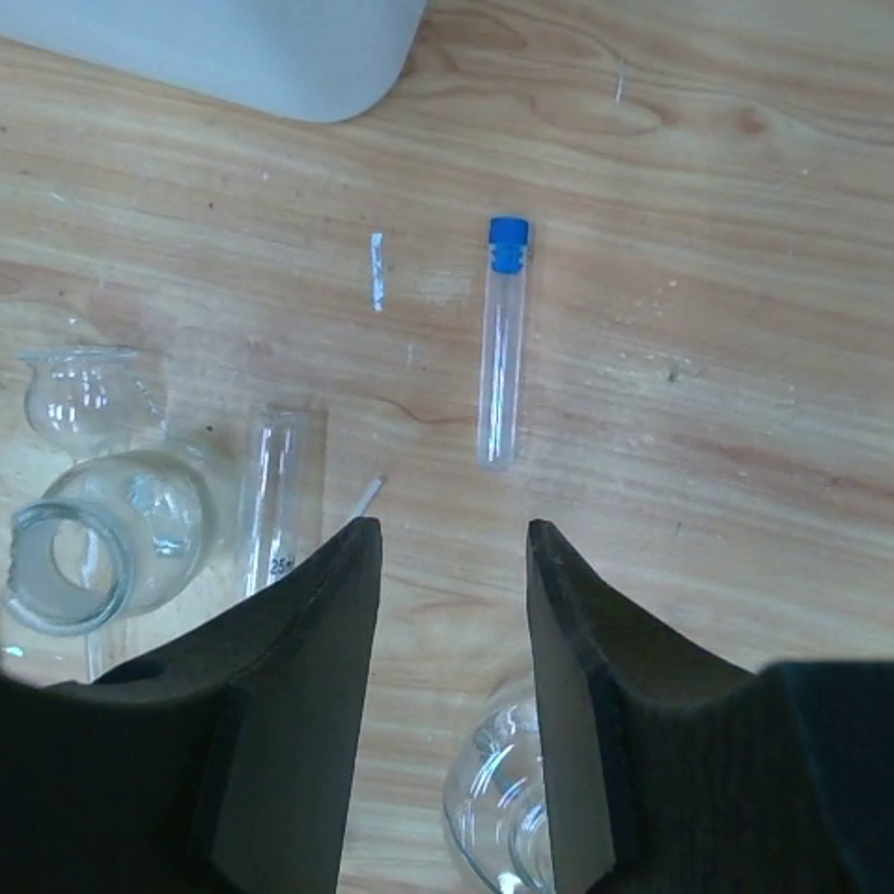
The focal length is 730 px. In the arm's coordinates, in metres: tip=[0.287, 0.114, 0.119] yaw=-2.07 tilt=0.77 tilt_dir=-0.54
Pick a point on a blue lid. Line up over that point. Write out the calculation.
Blue lid: pixel (508, 230)
Where the gripper would land: (452, 467)
Offset right in the image ≈ 0.017 m
Offset up in the image ≈ 0.079 m
Image right, in the arm's axes = (cos(yaw), sin(yaw)) = (cos(-2.07), sin(-2.07)) = (-0.479, -0.878)
Image up, in the arm's axes = (-sin(yaw), cos(yaw)) = (0.878, -0.479)
Move = offset right · image right + offset up · image up = 0.017 · (-0.479, -0.878) + 0.079 · (0.878, -0.479) = (0.061, -0.053) m
New position = tip + move = (0.287, 0.114) + (0.061, -0.053) = (0.348, 0.061) m
Length of the move = √(0.061² + (-0.053)²) = 0.081 m
Already lined up (within 0.02 m)? 0.081 ≥ 0.02, so no
